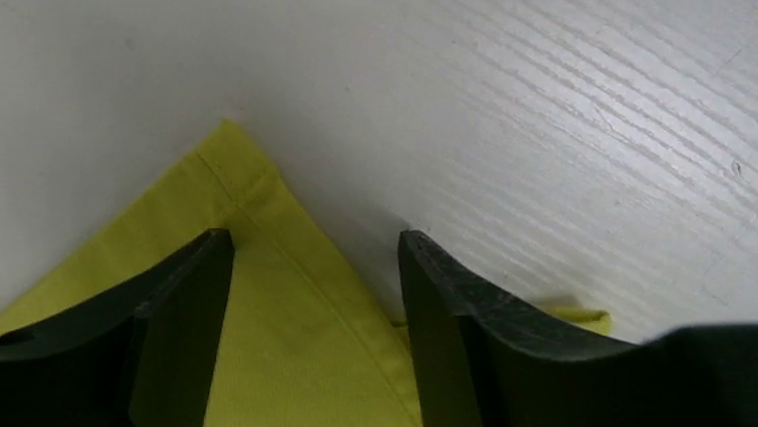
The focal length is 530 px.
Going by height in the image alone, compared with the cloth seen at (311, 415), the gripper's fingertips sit higher.
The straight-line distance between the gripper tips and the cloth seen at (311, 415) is 0.053 m.
